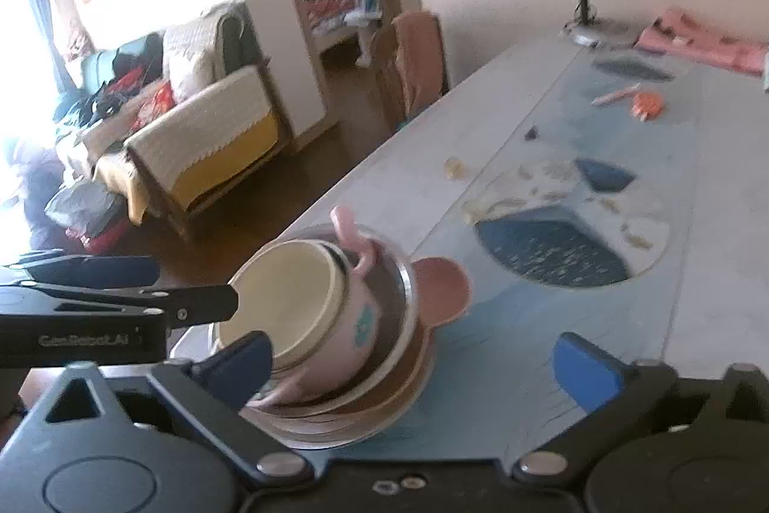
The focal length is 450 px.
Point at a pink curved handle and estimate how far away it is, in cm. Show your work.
Position in the image: (342, 220)
Endpoints: (338, 205), (369, 270)
Size in pixels = √((369 - 338)² + (270 - 205)²) = 72 px
Physical size ≈ 6.1 cm
Distance from the camera = focal length · physical size / size in pixels = 450 · 6.1 / 72 = 38.1 cm
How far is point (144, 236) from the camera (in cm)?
207.0
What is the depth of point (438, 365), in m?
0.389
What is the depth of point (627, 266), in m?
0.433
